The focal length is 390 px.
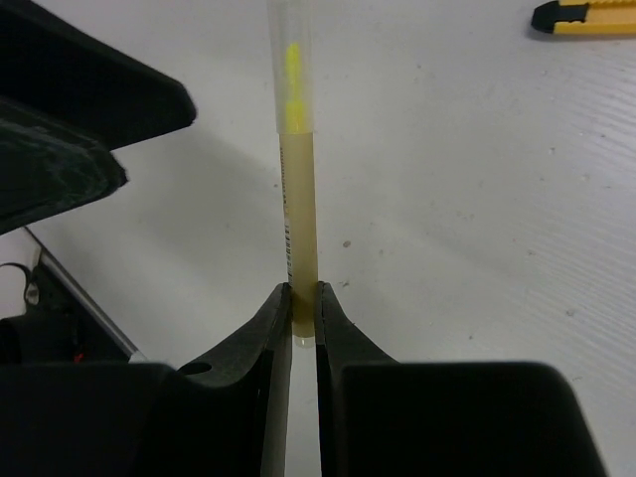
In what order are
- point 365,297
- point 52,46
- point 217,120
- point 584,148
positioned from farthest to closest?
point 217,120
point 365,297
point 584,148
point 52,46

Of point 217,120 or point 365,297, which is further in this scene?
point 217,120

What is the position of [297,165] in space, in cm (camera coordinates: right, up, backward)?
(-0.7, 2.5, -12.9)

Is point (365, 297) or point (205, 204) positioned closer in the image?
point (365, 297)

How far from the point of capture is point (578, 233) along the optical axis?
19.1cm

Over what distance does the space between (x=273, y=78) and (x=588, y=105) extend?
0.641 ft

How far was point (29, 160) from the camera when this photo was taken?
0.303 feet

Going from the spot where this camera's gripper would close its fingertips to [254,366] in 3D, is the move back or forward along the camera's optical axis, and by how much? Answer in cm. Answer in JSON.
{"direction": "back", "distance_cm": 7.6}

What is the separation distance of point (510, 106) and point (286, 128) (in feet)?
0.46

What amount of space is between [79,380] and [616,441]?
24.2 cm

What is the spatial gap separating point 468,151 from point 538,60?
5.4 centimetres

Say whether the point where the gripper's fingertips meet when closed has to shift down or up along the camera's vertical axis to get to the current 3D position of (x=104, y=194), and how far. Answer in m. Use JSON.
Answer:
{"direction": "up", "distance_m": 0.031}

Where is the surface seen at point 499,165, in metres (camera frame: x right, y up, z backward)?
(0.095, 0.040, -0.208)

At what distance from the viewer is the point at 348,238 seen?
0.846 feet

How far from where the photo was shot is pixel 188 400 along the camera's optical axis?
0.109 ft

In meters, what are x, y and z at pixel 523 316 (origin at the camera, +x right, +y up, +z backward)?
(0.108, -0.040, -0.206)

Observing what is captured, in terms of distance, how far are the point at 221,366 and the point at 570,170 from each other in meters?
0.19

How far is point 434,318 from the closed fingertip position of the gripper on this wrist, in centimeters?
11.3

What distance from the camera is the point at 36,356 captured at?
380mm

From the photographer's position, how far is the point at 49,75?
0.431 ft

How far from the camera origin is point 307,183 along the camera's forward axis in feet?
0.43

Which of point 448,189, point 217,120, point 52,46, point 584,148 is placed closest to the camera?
point 52,46

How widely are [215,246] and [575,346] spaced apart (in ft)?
0.83

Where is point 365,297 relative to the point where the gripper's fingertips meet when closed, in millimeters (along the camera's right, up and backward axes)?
(34, -17, -105)

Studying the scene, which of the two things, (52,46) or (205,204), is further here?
(205,204)

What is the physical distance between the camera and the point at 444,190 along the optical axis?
224 millimetres

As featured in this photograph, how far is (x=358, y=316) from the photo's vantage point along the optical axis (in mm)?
257
